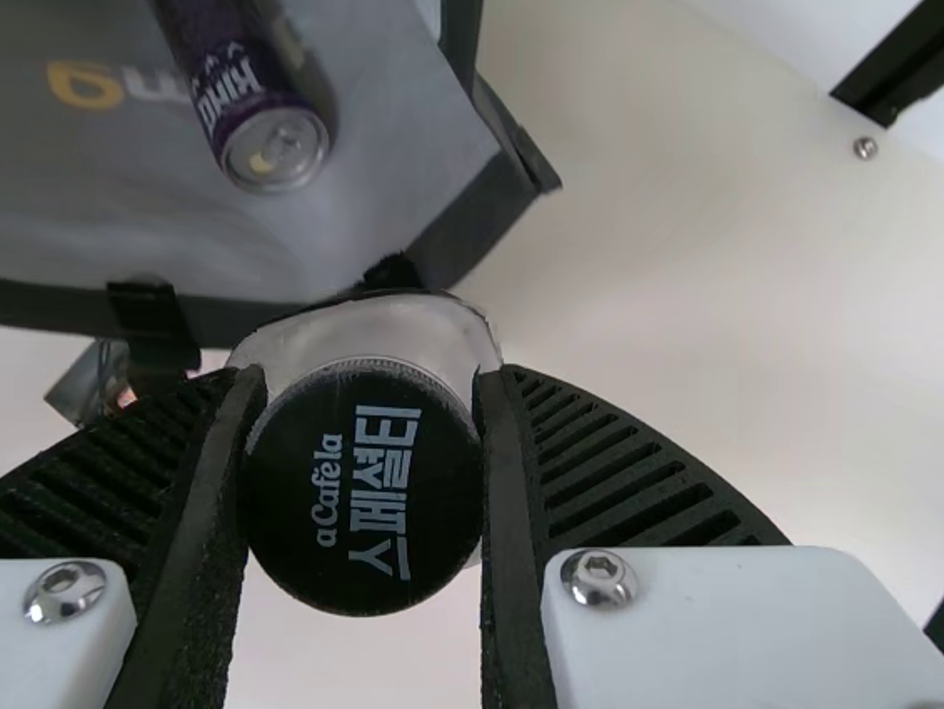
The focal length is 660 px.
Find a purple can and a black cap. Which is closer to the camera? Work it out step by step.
Purple can: pixel (267, 134), depth ≈ 30.2 cm
Black cap: pixel (362, 471), depth ≈ 9.8 cm
Depths: 9.8 < 30.2
Answer: black cap
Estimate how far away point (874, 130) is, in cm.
39.5
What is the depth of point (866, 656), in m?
0.056
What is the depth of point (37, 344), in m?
0.383
